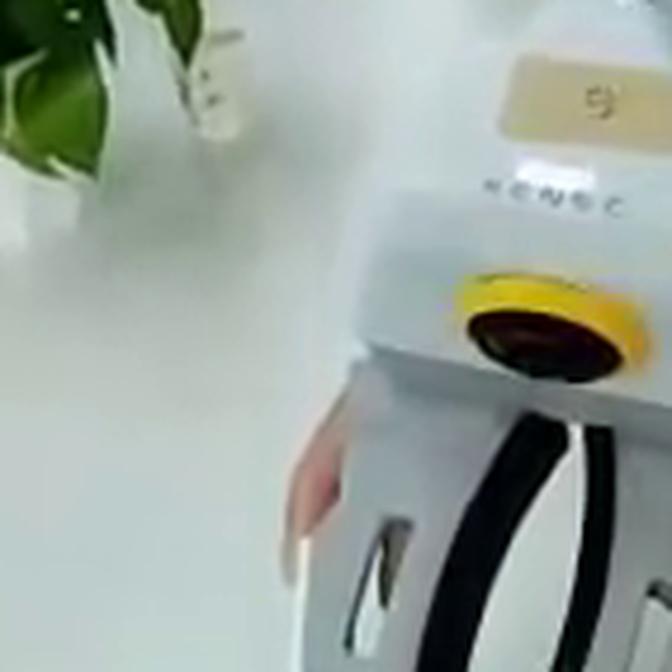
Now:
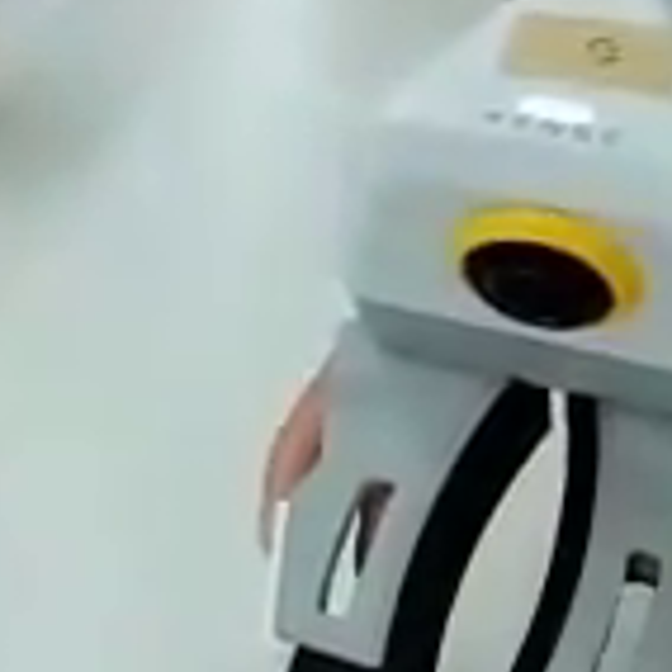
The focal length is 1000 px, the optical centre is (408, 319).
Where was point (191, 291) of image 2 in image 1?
hidden
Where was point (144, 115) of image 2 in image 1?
[403, 117]
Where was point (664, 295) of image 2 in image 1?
moved
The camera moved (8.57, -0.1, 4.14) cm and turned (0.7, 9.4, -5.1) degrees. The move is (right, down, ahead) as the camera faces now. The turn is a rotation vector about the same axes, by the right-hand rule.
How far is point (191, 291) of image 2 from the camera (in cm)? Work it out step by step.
In image 1: hidden, so can't triangulate
Depth ≈ 49.4 cm
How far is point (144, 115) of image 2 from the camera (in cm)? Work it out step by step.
In image 1: (403, 117)
Lens distortion: too large to triangulate
Depth ≈ 75.1 cm
